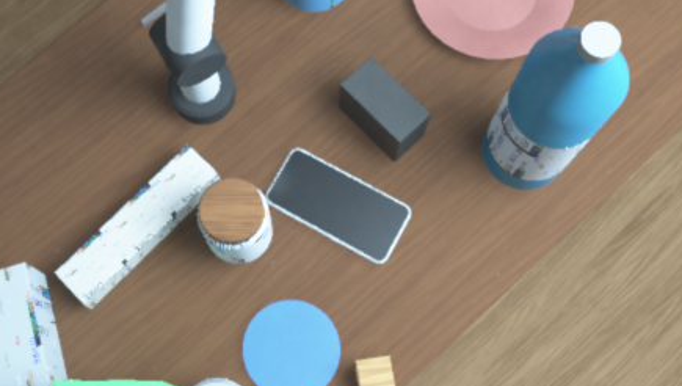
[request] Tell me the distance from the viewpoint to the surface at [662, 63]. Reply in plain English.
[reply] The image puts the surface at [662, 63] at a depth of 1.121 meters.
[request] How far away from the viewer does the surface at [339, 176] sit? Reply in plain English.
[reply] Along the camera's viewing axis, the surface at [339, 176] is 1.073 meters out.
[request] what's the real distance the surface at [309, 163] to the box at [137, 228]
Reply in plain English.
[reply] The vector from the surface at [309, 163] to the box at [137, 228] has a length of 0.199 meters.
